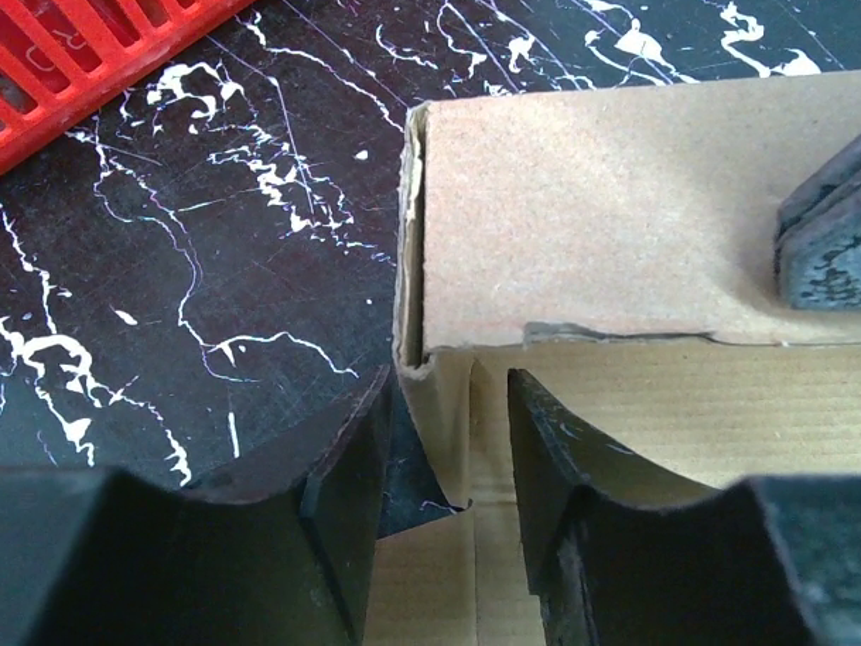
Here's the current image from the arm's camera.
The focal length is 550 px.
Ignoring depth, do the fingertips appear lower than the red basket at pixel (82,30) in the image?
yes

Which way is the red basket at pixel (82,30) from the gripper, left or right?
left

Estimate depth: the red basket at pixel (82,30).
0.202 meters

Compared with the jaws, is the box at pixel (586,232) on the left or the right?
right

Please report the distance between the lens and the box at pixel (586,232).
0.082 meters

